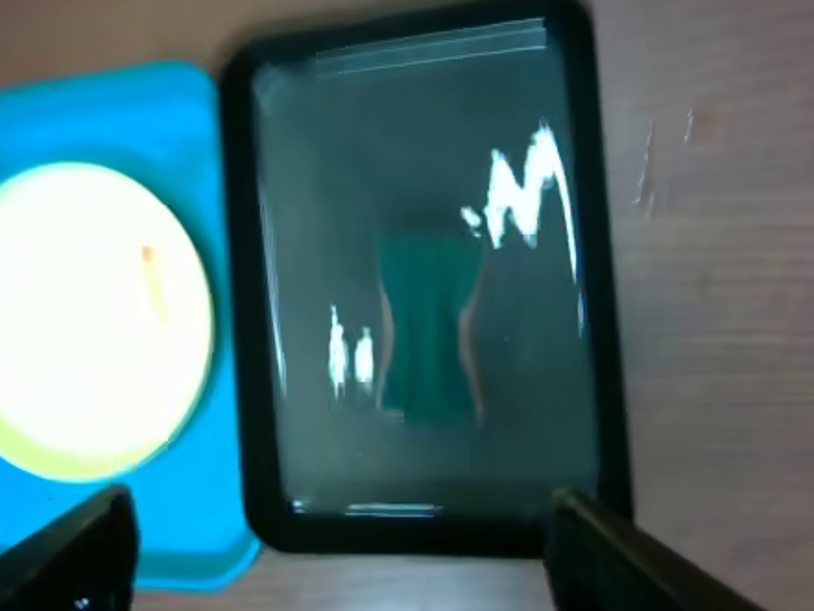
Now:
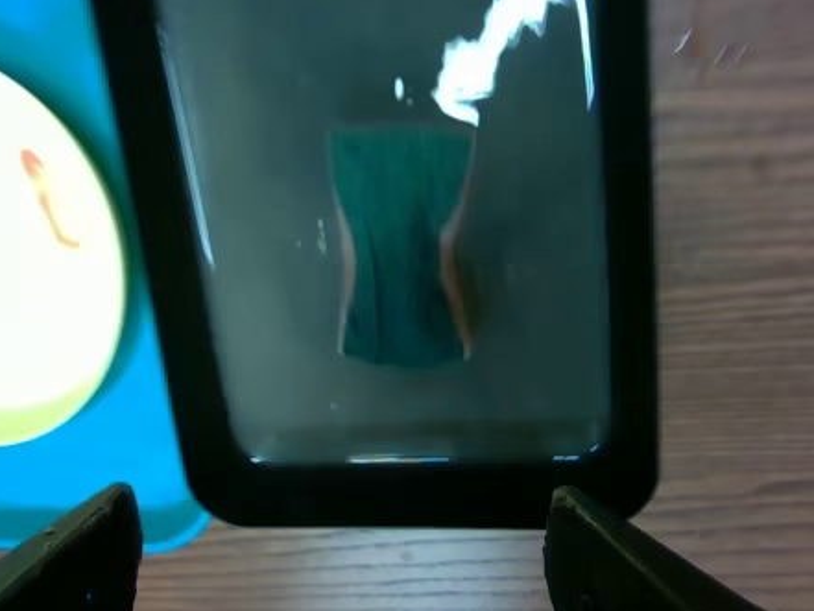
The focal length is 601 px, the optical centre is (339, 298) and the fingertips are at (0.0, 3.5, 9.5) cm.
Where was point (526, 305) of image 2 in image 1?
[526, 379]
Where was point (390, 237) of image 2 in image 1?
[423, 315]
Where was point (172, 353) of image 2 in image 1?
[246, 402]
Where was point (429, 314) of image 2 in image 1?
[450, 379]
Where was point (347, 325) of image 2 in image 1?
[385, 387]
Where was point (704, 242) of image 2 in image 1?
[664, 342]
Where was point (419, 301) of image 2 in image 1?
[443, 368]
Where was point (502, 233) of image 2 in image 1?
[507, 322]
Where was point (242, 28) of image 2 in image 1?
[319, 163]
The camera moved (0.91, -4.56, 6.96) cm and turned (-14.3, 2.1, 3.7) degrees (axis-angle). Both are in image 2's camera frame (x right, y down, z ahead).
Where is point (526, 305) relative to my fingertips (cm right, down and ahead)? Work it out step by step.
In image 1: (526, 379)
Lens distortion: small
Corrected for the turn = (526, 379) rotated by (14.3, -2.1, -3.7) degrees = (502, 217)
Parallax in y = 217 - 305 = -88 px
Pixels from centre = 217 - 298 = -81 px
Depth = (focal length * move down - pixels from centre * move ahead) / parallax = (601 * (-4.56) - (-81) * 6.96) / (-88) = (-2740.56 - (-563.76)) / (-88) = -2176.8 / (-88) = 24.7 cm
Right of the camera = (x - centre x) * depth / focal length = (526 - 339) * 24.7 / 601 = 7.7 cm
Down from the camera = (y - centre y) * depth / focal length = (305 - 298) * 24.7 / 601 = 0.3 cm
From the fingertips = (right, down, depth) - fingertips = (7.7, 0.3, 24.7) - (0.0, 3.5, 9.5) = (7.7, -3.2, 15.2) cm
Between the fingers? no
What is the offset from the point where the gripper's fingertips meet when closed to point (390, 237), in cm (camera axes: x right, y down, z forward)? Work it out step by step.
In image 1: (423, 315)
Lens distortion: small
Corrected for the turn = (423, 315) rotated by (14.3, -2.1, -3.7) degrees = (398, 158)
Parallax in y = 158 - 237 = -79 px
Pixels from centre = 158 - 298 = -140 px
Depth = (focal length * move down - pixels from centre * move ahead) / parallax = (601 * (-4.56) - (-140) * 6.96) / (-79) = (-2740.56 - (-974.4)) / (-79) = -1766.16 / (-79) = 22.4 cm
Right of the camera = (x - centre x) * depth / focal length = (390 - 339) * 22.4 / 601 = 1.9 cm
Down from the camera = (y - centre y) * depth / focal length = (237 - 298) * 22.4 / 601 = -2.3 cm
From the fingertips = (right, down, depth) - fingertips = (1.9, -2.3, 22.4) - (0.0, 3.5, 9.5) = (1.9, -5.8, 12.9) cm
Between the fingers? no
